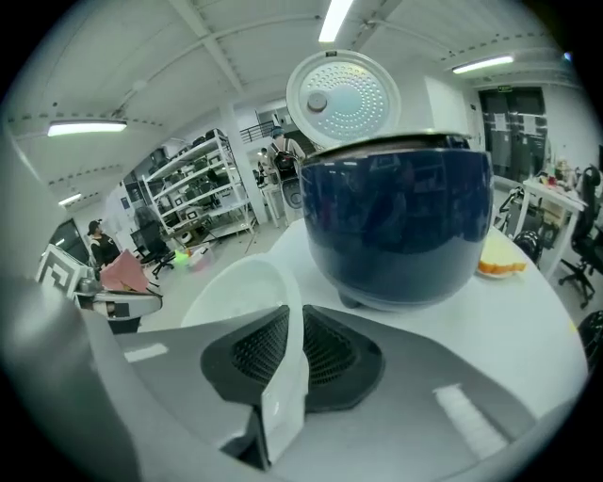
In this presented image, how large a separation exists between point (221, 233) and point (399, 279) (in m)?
3.028

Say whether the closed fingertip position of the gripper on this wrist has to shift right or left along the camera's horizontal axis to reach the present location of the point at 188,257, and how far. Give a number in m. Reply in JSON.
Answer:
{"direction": "left", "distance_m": 1.693}

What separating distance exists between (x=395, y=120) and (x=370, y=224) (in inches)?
12.96

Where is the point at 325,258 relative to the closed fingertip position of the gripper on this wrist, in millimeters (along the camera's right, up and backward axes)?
(41, 25, -73)

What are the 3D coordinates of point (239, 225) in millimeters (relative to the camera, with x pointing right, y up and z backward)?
(-1192, 232, -2737)

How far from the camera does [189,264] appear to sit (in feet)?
6.090

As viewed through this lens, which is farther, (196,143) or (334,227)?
(196,143)

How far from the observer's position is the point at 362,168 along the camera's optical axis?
0.100 meters

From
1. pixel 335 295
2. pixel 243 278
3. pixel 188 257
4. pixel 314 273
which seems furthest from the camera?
pixel 188 257

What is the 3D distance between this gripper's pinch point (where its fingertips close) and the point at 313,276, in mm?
194

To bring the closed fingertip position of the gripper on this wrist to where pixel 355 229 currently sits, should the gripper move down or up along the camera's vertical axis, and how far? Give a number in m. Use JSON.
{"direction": "up", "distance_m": 0.060}

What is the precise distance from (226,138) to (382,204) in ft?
10.826

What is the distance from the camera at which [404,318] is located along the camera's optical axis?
0.530 feet

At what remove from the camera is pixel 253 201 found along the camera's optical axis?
2.910m

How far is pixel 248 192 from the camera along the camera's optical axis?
2.805 metres

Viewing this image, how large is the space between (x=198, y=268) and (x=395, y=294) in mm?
2497

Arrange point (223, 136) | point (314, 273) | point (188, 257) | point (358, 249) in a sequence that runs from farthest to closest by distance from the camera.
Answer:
point (223, 136) > point (188, 257) > point (314, 273) > point (358, 249)

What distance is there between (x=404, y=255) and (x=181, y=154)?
11.487 ft

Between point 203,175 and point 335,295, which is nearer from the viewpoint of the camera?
point 335,295

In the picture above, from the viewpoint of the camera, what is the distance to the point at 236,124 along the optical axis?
88.47 inches

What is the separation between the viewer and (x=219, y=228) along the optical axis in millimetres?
2959

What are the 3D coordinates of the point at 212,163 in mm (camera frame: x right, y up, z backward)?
(-1600, 1363, -2227)

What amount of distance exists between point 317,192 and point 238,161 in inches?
120.51

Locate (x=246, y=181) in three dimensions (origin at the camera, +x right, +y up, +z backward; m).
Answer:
(-1.083, 1.147, -2.722)

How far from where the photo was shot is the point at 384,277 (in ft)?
0.414

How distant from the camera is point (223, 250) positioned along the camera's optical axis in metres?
2.360

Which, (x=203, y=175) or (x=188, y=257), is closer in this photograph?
(x=188, y=257)
